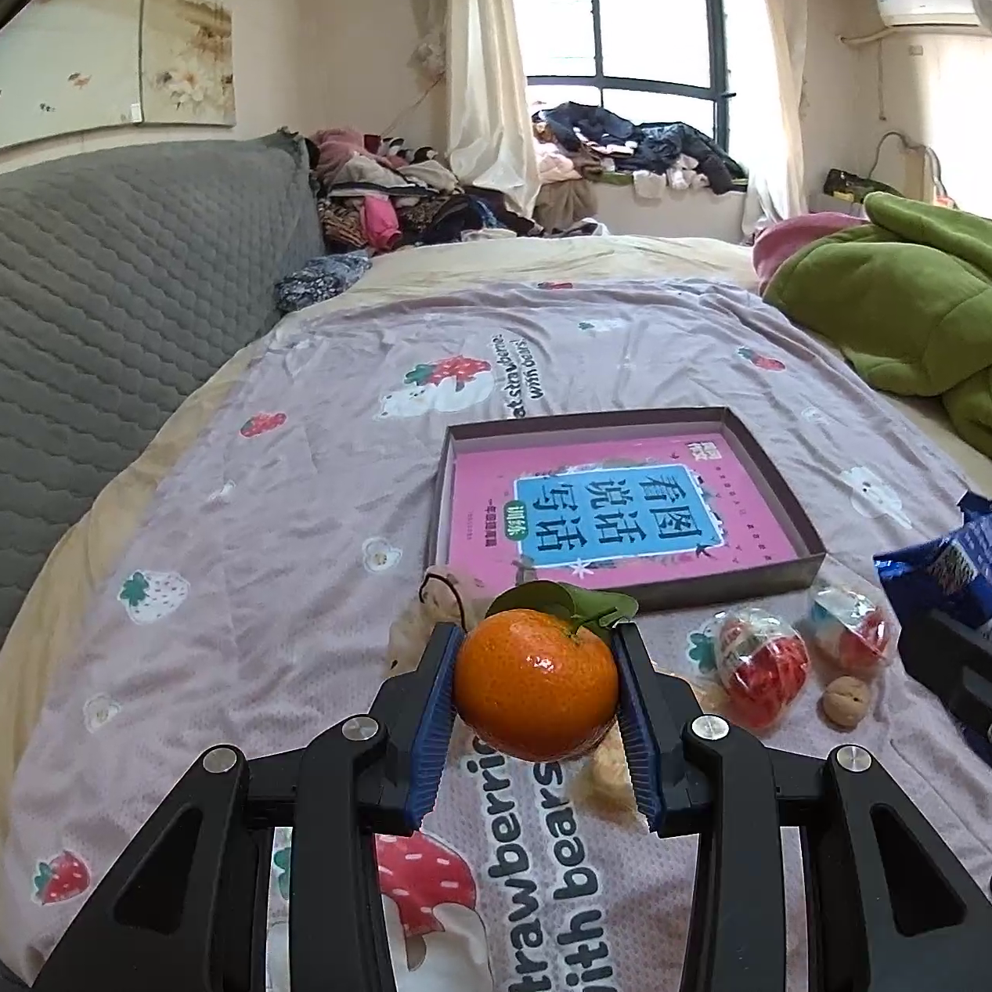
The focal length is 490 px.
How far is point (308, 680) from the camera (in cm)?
28.9
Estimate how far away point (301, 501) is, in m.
0.437
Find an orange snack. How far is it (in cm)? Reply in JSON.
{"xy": [537, 686], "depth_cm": 9.4}
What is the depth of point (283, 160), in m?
1.131
